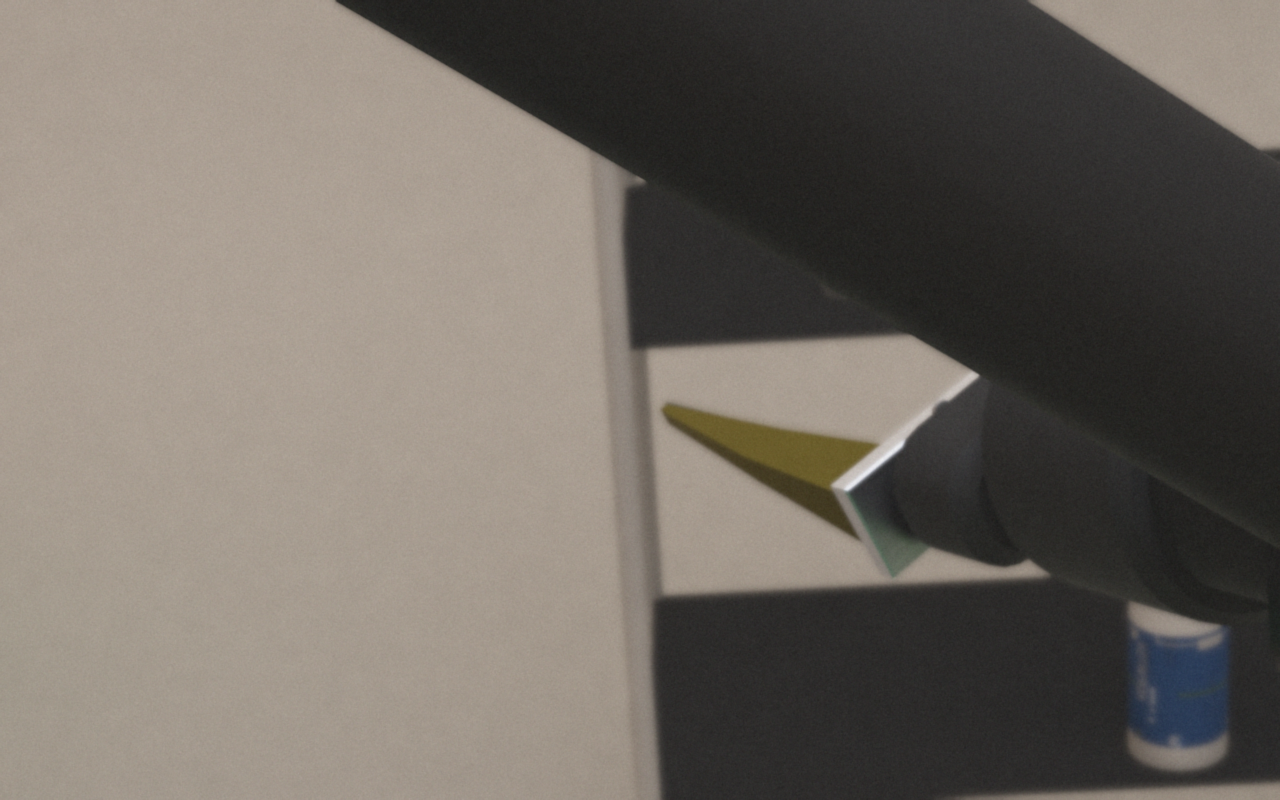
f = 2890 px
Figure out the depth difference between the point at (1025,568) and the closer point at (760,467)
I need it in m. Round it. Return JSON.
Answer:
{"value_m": 2.12}
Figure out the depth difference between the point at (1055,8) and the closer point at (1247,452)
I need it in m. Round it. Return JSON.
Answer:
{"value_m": 4.13}
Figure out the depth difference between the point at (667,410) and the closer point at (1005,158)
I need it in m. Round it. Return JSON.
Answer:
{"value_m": 0.28}
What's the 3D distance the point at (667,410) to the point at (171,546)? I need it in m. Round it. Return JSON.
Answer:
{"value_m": 2.29}
